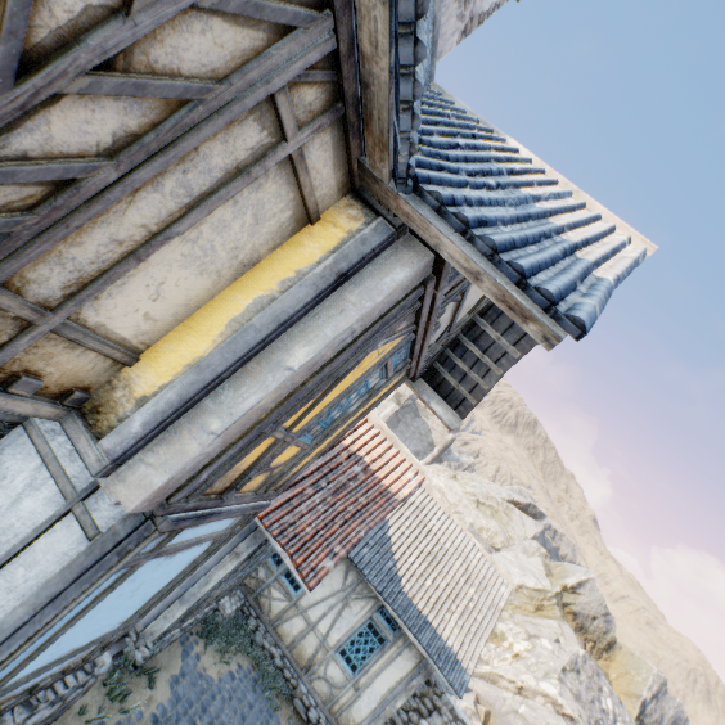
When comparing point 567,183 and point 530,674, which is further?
point 530,674

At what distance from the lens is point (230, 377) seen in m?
3.14

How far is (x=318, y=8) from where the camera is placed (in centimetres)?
205

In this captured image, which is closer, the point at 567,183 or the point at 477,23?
the point at 567,183

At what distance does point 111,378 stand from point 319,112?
2424mm

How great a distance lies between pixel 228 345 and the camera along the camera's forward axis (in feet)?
10.1

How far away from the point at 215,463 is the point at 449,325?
12.2 ft

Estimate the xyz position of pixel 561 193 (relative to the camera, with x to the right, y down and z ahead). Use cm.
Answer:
(252, -215, 519)

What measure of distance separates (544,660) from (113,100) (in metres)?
28.1

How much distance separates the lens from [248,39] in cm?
193

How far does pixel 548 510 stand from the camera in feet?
252

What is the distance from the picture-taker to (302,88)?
7.69 feet

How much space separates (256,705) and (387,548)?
4.74m

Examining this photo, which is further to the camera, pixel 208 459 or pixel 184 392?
pixel 208 459

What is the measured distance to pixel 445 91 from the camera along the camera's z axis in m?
6.22

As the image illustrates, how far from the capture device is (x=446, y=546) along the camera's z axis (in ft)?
42.9

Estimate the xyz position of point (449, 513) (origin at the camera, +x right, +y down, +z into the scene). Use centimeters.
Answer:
(290, 503, 1393)

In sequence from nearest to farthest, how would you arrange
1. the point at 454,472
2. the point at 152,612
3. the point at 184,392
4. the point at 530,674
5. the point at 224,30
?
the point at 224,30 < the point at 184,392 < the point at 152,612 < the point at 530,674 < the point at 454,472

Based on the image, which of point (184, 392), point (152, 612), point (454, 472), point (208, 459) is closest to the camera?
point (184, 392)

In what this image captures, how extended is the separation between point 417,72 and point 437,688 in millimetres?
13867

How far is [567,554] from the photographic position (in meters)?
48.0

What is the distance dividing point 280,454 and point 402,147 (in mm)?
3331

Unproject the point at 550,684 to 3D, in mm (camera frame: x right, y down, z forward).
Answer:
(8947, 15264, 20072)
